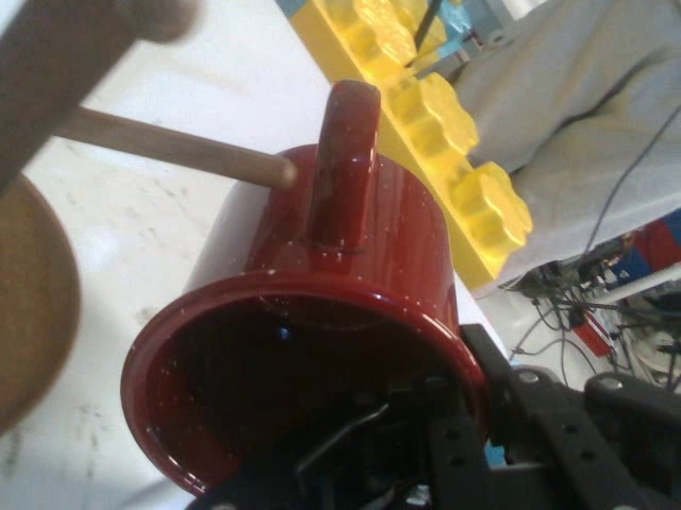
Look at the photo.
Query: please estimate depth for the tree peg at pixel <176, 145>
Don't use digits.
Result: Eighteen centimetres.
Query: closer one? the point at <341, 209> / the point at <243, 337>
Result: The point at <341, 209>.
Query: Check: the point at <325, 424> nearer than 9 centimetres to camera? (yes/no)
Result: No.
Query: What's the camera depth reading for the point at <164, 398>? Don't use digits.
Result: Eighteen centimetres.
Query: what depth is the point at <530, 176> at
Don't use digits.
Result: One hundred three centimetres.
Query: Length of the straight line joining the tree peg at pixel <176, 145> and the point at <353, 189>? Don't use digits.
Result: Six centimetres.
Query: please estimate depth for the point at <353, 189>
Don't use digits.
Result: Fourteen centimetres.
